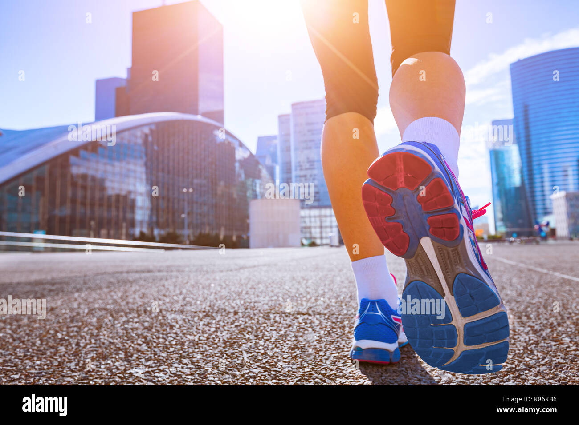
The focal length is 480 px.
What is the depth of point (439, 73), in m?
0.570
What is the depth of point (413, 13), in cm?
57.5
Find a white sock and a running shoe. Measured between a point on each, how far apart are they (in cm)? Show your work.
White sock: at (436, 138), depth ≈ 56.4 cm
Running shoe: at (437, 259), depth ≈ 55.6 cm
Difference in the image plane ≈ 14.3 cm
Depth difference = 56.4 - 55.6 = 0.8 cm
Distance = √(difference in the image plane² + depth difference²) = √(14.3² + 0.8²) = 14.3 cm
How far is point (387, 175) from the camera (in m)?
0.557
